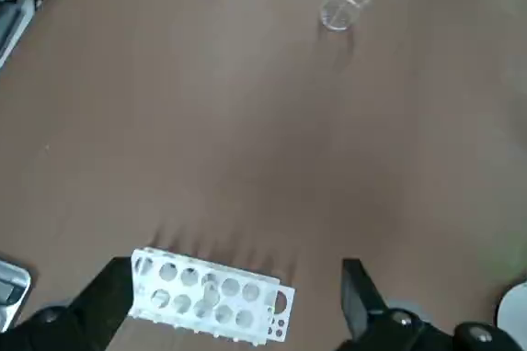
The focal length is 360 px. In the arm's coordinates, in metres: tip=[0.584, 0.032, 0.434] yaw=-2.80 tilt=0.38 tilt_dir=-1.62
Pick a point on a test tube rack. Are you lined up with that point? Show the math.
Test tube rack: at (208, 294)
Going straight down, the gripper lands at: (217, 238)
Offset right in the picture ≈ -0.012 m
Offset up in the picture ≈ -0.070 m
Picture right, in the arm's axes = (cos(yaw), sin(yaw)) = (cos(-2.80), sin(-2.80)) = (-0.942, -0.335)
Picture up, in the arm's axes = (-sin(yaw), cos(yaw)) = (0.335, -0.942)
Move = offset right × picture right + offset up × picture up = -0.012 × (-0.942, -0.335) + (-0.070) × (0.335, -0.942) = (-0.012, 0.070) m
Goal = tip + move = (0.584, 0.032) + (-0.012, 0.070) = (0.572, 0.102) m
Distance to move = √((-0.012)² + 0.070²) = 0.071 m
Lined up (within 0.02 m)? 0.071 ≥ 0.02, so no
